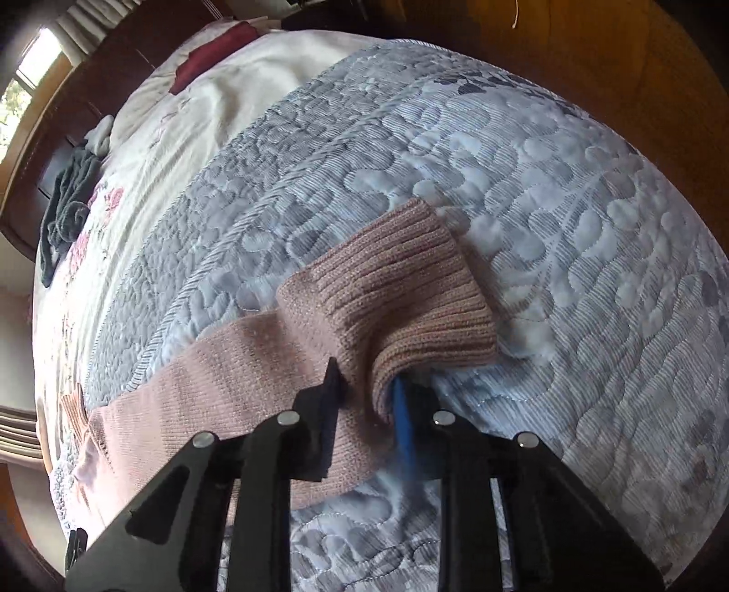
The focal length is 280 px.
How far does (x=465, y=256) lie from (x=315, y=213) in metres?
0.081

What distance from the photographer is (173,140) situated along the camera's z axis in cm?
32.8

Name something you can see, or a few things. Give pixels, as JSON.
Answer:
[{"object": "sleeve", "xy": [219, 364]}]

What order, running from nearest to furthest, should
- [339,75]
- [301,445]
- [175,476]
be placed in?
1. [175,476]
2. [301,445]
3. [339,75]

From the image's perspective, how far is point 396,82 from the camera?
16.5cm

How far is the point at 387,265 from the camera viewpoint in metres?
0.118

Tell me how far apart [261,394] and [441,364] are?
8.5 centimetres

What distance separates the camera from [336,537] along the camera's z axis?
9.3 cm

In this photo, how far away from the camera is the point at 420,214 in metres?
0.124

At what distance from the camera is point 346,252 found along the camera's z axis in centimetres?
12.6

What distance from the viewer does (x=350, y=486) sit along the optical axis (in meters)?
0.098

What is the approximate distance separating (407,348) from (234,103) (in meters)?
0.381

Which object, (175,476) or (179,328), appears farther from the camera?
(179,328)

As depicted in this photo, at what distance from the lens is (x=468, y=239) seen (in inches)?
4.72

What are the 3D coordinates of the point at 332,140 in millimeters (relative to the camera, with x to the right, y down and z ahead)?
(-21, -104, 161)

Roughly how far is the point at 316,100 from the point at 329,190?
0.119 meters

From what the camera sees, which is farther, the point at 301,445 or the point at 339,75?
the point at 339,75

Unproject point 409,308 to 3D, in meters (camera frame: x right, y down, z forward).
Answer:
(0.019, 0.004, 0.118)
